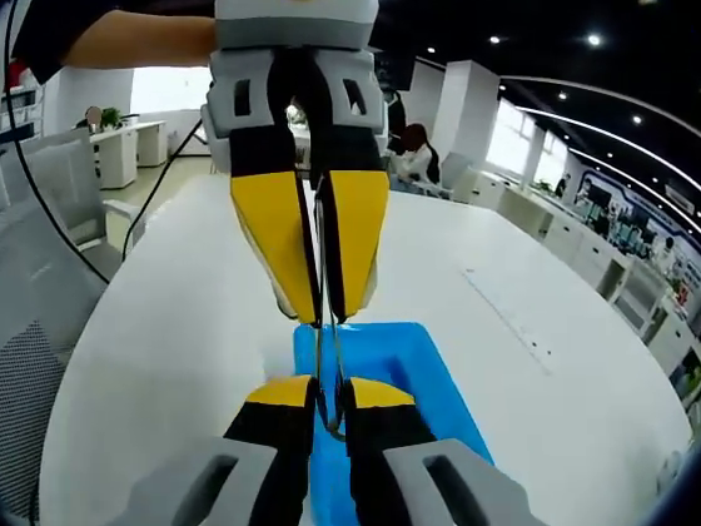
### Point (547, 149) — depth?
176.3 inches

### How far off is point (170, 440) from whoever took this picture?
5.2 inches

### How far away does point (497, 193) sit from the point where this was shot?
107.3 inches

